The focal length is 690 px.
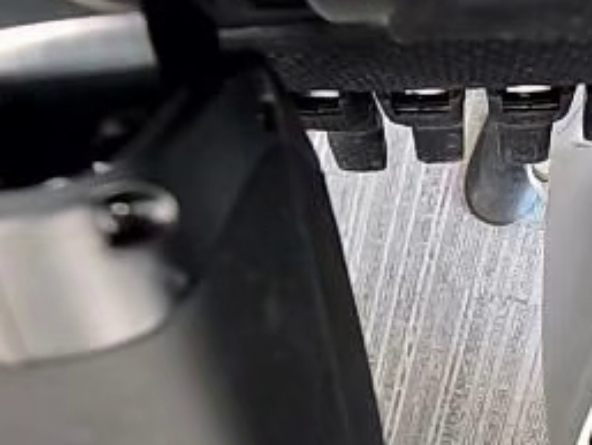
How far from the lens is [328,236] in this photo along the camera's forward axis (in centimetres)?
7.4

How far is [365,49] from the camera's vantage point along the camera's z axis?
8.3 cm

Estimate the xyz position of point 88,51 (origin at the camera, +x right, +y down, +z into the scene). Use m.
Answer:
(-0.015, -0.012, 0.059)

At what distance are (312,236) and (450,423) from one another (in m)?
0.59

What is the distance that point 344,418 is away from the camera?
7.0 centimetres

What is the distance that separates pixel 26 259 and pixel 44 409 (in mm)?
11

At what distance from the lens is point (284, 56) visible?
0.09 m

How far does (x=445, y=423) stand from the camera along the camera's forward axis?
0.61 metres

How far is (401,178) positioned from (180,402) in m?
0.56

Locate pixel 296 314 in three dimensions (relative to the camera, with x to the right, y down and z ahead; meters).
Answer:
(0.000, 0.008, 0.063)

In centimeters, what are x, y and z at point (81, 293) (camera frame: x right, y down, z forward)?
(-1.3, 0.5, 4.8)

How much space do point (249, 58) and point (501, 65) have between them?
0.107 feet

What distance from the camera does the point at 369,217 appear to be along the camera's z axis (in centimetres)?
61.4

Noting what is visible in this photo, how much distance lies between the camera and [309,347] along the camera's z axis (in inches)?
2.54

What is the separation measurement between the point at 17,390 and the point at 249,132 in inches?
1.05

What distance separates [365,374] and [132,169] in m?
0.04

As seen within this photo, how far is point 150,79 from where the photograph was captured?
5.9 cm

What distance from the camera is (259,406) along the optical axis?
0.06 meters
